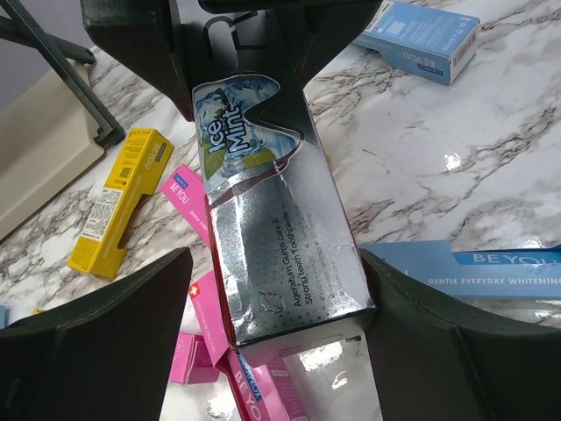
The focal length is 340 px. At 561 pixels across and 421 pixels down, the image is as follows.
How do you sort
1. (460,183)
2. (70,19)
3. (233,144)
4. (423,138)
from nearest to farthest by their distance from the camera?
(233,144) < (460,183) < (423,138) < (70,19)

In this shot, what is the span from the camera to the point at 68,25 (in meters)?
0.56

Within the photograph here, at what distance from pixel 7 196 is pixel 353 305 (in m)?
0.53

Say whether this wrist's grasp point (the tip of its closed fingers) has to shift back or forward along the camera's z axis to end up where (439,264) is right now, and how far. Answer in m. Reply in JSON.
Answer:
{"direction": "forward", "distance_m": 0.041}

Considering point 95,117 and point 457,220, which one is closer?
point 457,220

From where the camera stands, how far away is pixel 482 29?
0.28 metres

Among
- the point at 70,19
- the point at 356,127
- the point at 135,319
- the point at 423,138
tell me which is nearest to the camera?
the point at 135,319

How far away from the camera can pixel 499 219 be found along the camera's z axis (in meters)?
0.22

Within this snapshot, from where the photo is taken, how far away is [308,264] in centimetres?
11.3

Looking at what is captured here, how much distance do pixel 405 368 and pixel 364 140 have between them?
0.741 feet

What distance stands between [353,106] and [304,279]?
0.23 m

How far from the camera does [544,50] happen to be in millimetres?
251

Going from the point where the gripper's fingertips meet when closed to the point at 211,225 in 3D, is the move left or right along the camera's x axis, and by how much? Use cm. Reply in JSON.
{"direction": "left", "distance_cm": 1.9}

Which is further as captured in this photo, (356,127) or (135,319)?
(356,127)

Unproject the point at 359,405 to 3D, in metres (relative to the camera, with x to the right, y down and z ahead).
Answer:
(0.048, 0.120, 0.213)

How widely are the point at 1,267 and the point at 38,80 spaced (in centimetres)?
34.5

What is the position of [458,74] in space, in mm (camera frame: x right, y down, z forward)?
(141, -112, 272)

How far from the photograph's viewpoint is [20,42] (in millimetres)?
396

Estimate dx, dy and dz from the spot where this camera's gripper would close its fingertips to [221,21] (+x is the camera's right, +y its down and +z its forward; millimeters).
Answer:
(-21, -104, 1)

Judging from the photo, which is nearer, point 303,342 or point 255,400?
point 303,342

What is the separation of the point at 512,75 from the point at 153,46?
26.2 centimetres

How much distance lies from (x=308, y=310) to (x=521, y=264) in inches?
5.29

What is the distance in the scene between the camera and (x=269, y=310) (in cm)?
10.8

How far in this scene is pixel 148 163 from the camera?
35.9 cm

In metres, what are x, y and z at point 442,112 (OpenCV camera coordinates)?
(0.125, -0.080, 0.266)

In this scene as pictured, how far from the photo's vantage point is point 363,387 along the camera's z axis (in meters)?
0.22

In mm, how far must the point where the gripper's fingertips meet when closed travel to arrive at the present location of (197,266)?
176
